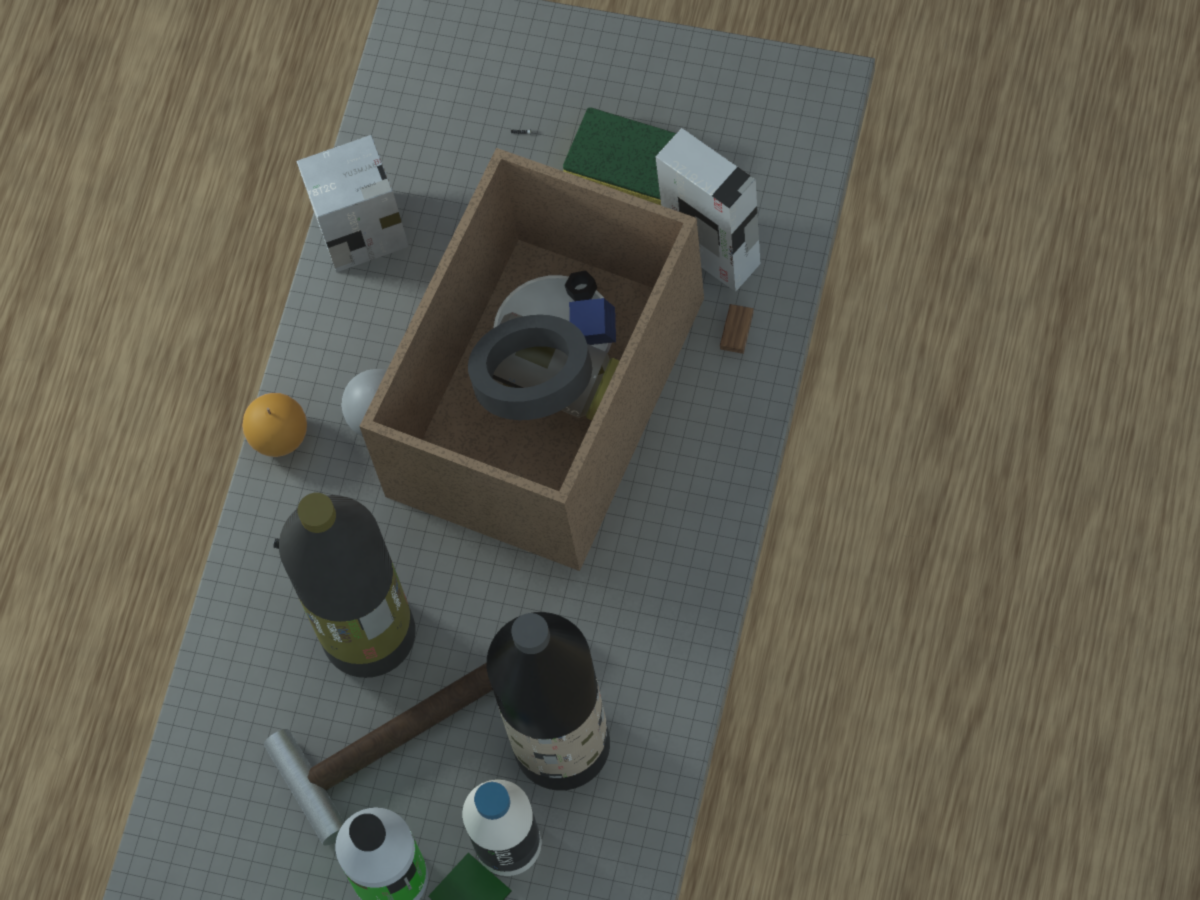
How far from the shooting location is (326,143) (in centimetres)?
401.0

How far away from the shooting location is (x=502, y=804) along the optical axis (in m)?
2.63

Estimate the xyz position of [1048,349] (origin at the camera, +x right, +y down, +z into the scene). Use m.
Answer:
(0.556, -0.125, 3.824)

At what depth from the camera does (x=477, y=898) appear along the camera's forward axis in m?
2.74

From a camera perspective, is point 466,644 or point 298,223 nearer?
point 466,644

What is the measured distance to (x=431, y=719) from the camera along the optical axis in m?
2.79

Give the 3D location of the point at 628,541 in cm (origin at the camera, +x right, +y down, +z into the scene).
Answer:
(2.6, 8.5, 286.6)

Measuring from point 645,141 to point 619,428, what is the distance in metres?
0.34

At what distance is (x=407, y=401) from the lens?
2.83 m

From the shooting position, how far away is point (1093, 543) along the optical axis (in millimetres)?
3722

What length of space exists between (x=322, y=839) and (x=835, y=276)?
1.38 meters

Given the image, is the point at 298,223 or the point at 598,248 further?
the point at 298,223

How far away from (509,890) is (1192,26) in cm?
177.2

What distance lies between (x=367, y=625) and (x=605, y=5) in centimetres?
155.1

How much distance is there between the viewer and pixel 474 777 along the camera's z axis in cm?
278.9

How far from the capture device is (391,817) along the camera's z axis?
2.66m

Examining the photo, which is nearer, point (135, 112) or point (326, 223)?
point (326, 223)

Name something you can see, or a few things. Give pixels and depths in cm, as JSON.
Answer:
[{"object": "box", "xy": [713, 205], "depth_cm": 281.6}]
